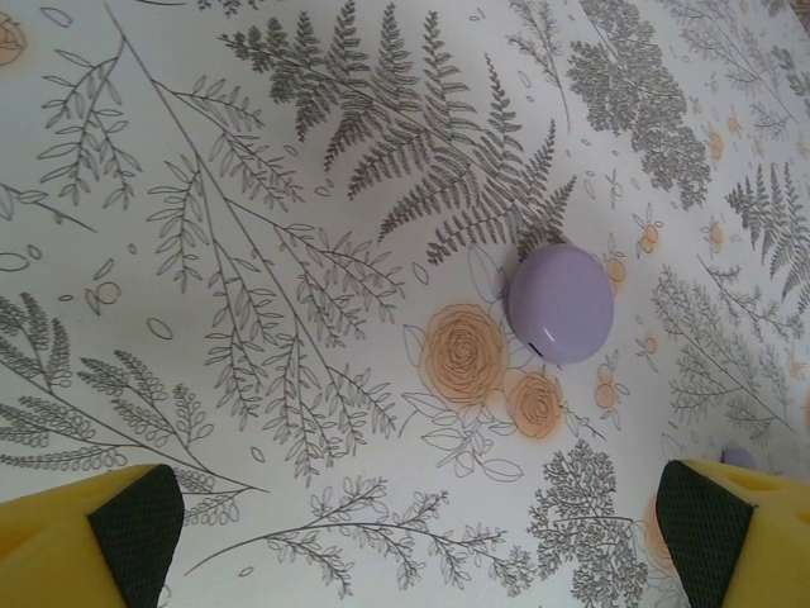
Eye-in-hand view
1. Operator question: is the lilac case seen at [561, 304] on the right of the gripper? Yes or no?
yes
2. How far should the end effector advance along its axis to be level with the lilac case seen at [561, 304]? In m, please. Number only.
0.103
